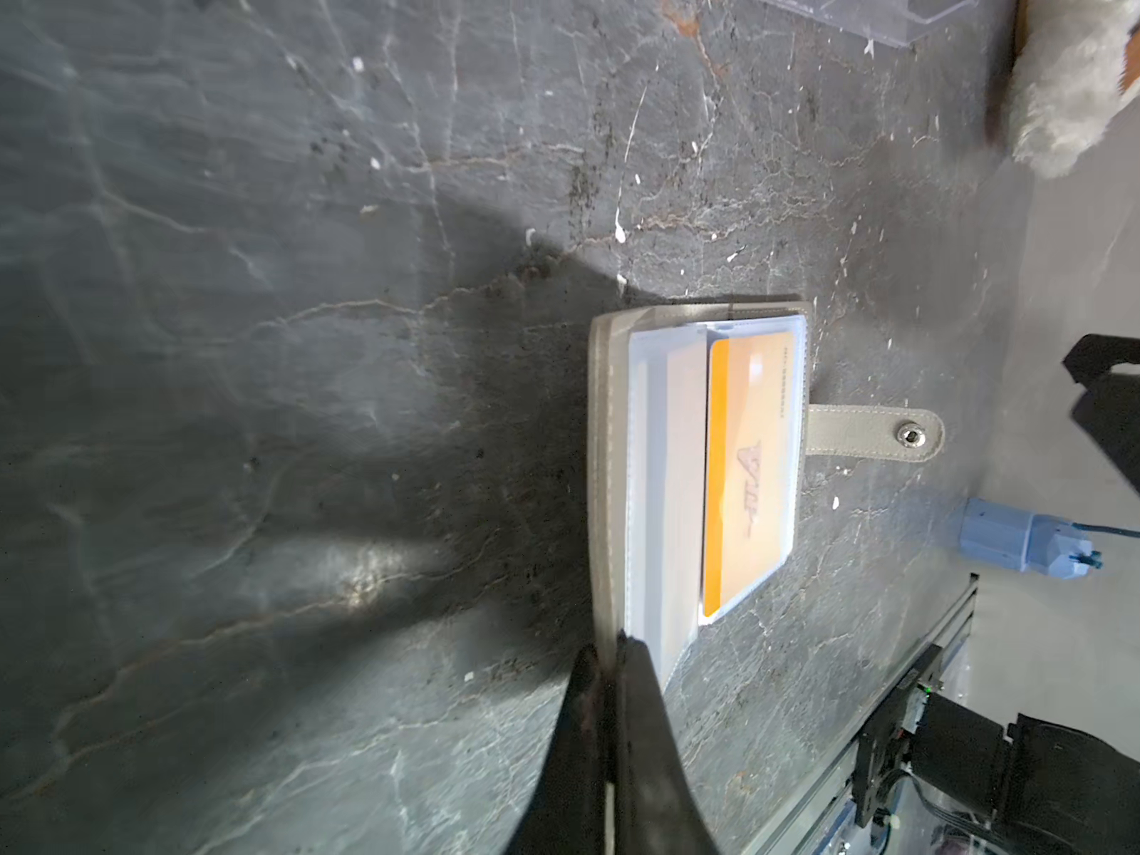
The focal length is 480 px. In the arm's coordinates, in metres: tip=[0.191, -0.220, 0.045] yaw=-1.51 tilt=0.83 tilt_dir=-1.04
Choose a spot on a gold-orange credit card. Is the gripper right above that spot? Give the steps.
Gold-orange credit card: at (749, 472)
Where the gripper would land: (518, 612)
Gap right in the picture ≈ 0.082 m
Gap up in the picture ≈ 0.021 m
Picture right, in the arm's axes = (cos(yaw), sin(yaw)) = (cos(-1.51), sin(-1.51)) = (0.061, -0.998)
Picture up, in the arm's axes = (-sin(yaw), cos(yaw)) = (0.998, 0.061)
Move = gap right * picture right + gap up * picture up = 0.082 * (0.061, -0.998) + 0.021 * (0.998, 0.061) = (0.026, -0.081) m
Goal = tip + move = (0.191, -0.220) + (0.026, -0.081) = (0.217, -0.301) m
Distance to move = sqrt(0.026^2 + (-0.081)^2) = 0.085 m
Lined up (within 0.02 m)? 0.085 >= 0.02, so no
